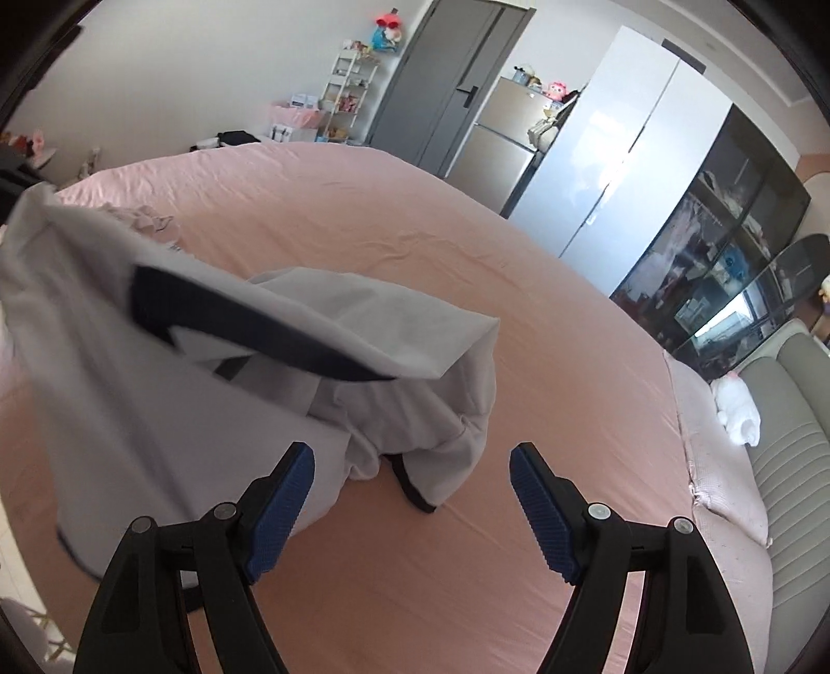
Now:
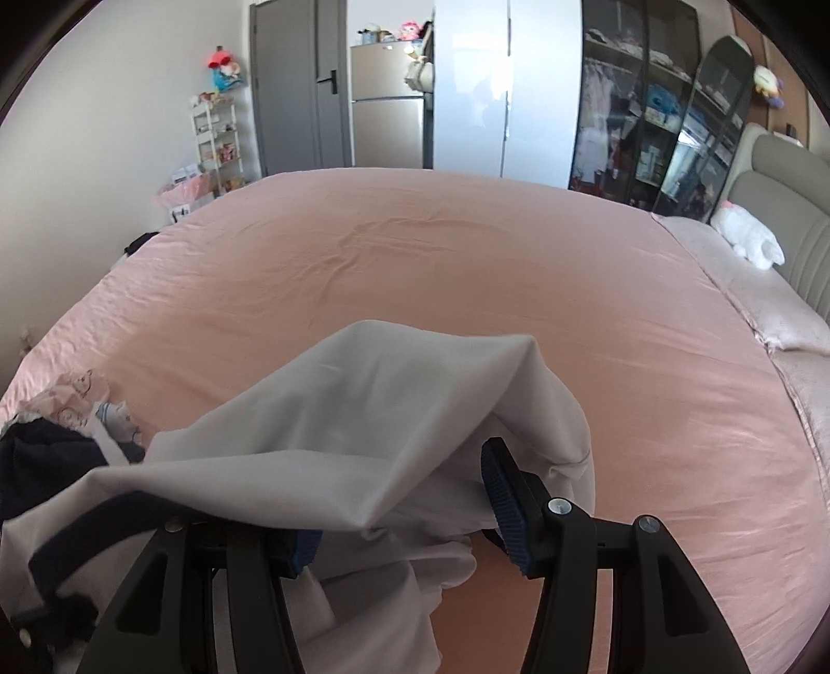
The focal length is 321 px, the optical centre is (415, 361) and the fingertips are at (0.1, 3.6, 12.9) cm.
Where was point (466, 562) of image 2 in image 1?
[373, 467]
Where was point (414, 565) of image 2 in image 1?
[352, 435]
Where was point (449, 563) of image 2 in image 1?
[366, 457]
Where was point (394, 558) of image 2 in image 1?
[343, 423]
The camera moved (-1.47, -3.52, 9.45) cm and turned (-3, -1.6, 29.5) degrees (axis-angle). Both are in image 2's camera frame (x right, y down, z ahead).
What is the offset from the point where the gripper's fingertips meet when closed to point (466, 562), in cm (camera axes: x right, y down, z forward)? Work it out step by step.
Match in image 1: (373, 467)
Lens distortion: too large to triangulate
Depth by eye ~ 15.4 cm
Right of the camera ~ 2.9 cm
Down from the camera ~ 11.4 cm
From the fingertips = (right, down, depth) - fingertips = (2.9, 11.4, 15.4) - (0.1, 3.6, 12.9) = (2.8, 7.8, 2.5) cm
Between the fingers? no
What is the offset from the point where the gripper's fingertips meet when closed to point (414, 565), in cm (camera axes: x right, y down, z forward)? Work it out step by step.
Match in image 1: (352, 435)
Lens distortion: too large to triangulate
Depth by eye ~ 14.6 cm
Right of the camera ~ -0.1 cm
Down from the camera ~ 10.9 cm
From the fingertips = (right, down, depth) - fingertips = (-0.1, 10.9, 14.6) - (0.1, 3.6, 12.9) = (-0.2, 7.3, 1.7) cm
Between the fingers? no
